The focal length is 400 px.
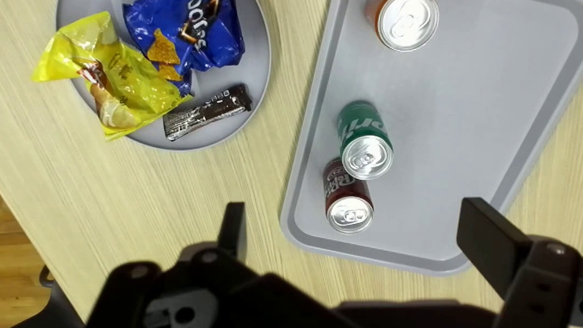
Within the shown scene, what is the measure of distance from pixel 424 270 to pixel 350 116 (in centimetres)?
29.4

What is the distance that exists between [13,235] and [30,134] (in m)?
1.561

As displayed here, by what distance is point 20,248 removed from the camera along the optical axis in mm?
1826

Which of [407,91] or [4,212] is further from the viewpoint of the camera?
[4,212]

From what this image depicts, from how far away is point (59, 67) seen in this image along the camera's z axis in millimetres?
472

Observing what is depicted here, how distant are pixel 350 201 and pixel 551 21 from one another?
29.9 cm

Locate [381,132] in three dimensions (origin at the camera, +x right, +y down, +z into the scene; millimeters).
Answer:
(97, -34, 433)

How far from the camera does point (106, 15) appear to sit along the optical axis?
443 mm

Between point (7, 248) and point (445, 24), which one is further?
point (7, 248)

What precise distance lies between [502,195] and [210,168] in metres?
0.405

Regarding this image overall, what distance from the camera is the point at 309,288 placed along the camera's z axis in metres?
0.661

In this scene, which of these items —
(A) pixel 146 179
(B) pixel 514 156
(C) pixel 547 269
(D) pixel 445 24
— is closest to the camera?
(C) pixel 547 269

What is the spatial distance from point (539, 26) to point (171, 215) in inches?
21.29

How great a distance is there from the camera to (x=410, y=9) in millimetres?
363

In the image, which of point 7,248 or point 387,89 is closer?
point 387,89

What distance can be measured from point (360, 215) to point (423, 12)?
218 mm

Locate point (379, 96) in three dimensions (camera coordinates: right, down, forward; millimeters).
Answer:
(111, -85, 511)

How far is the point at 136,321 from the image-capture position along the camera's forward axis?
8.8cm

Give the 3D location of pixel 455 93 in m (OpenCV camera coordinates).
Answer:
(0.202, -0.087, 0.502)

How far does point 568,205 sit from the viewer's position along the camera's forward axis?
21.93 inches

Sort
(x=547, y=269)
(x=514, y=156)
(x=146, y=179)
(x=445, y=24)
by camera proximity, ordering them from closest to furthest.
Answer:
(x=547, y=269)
(x=445, y=24)
(x=514, y=156)
(x=146, y=179)

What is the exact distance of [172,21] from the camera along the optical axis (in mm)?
431

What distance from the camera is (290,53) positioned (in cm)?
49.5
